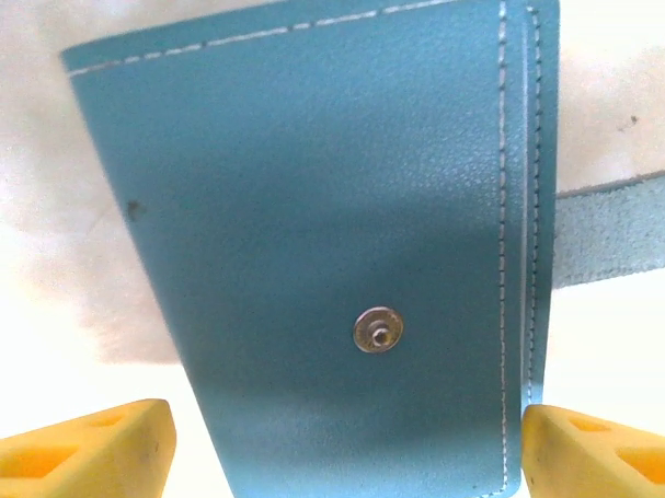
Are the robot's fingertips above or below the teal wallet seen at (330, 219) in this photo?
below
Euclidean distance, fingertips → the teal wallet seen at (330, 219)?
approximately 4.9 centimeters
